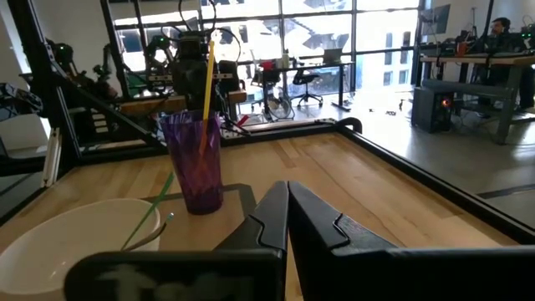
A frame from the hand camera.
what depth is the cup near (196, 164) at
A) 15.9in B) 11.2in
A)
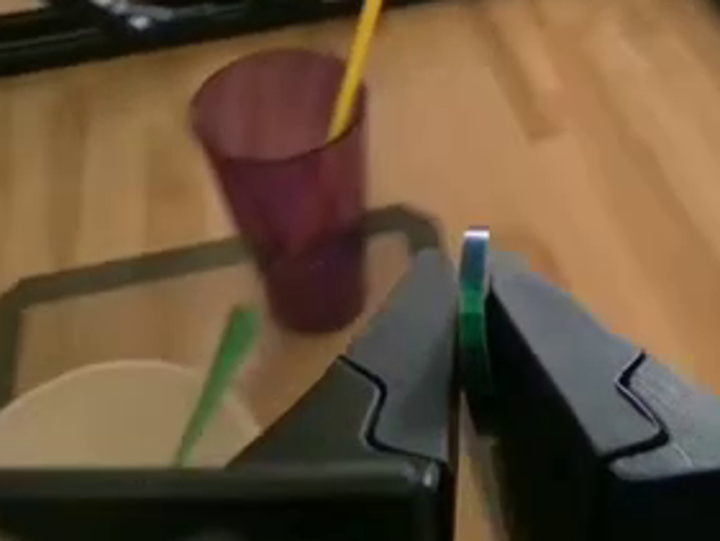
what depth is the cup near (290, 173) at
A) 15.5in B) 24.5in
A)
